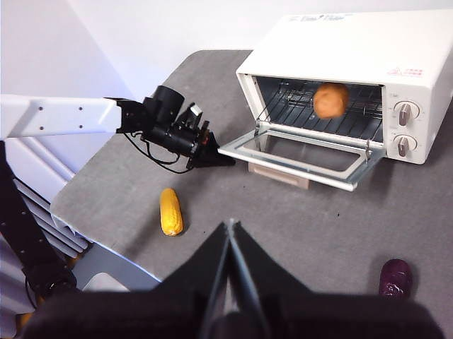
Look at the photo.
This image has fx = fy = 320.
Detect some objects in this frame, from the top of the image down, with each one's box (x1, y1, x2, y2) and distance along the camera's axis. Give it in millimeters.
white toaster oven: [219, 9, 453, 191], 493 mm
yellow corn: [160, 188, 183, 236], 683 mm

